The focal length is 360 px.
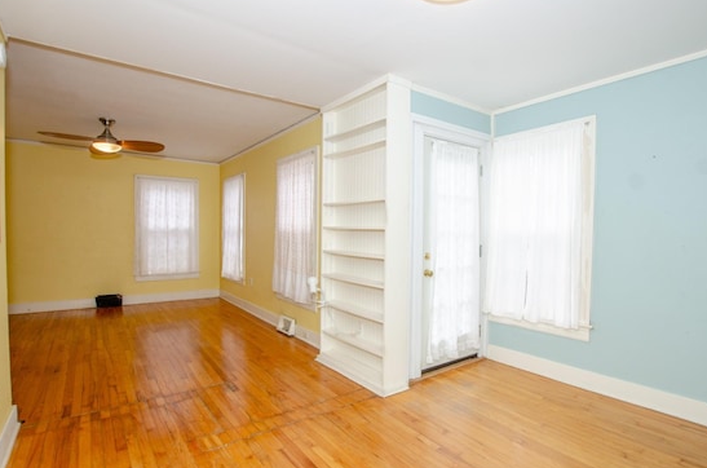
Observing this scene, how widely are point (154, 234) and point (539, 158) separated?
640cm

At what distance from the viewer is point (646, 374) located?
9.23 feet

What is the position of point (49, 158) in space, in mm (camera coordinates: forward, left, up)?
(5853, 4891, 1214)

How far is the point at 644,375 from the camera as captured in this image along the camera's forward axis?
2.83 meters

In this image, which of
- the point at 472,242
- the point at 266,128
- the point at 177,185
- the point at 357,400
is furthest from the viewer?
the point at 177,185

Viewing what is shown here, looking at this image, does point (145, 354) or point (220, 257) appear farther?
point (220, 257)

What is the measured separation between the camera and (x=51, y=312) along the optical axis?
5791mm

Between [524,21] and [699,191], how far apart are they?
1.79 meters

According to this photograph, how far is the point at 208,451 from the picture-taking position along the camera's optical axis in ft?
7.23

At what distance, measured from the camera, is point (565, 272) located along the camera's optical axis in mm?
3254

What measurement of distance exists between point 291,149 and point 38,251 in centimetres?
457

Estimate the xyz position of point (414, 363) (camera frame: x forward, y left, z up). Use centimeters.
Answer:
(332, -56, -121)

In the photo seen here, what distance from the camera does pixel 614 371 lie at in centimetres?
298

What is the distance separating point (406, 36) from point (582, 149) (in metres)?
1.88

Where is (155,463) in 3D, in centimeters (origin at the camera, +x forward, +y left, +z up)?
(209, 116, -134)

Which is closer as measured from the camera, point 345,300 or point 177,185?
point 345,300

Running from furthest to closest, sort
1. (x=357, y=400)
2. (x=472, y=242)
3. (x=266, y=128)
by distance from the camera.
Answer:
(x=266, y=128)
(x=472, y=242)
(x=357, y=400)

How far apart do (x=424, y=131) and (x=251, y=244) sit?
3692 mm

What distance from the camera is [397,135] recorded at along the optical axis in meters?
3.14

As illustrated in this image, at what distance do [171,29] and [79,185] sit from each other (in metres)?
5.02

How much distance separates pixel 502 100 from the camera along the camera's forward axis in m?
3.63

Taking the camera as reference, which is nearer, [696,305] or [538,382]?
[696,305]

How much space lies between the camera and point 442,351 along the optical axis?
3564 mm
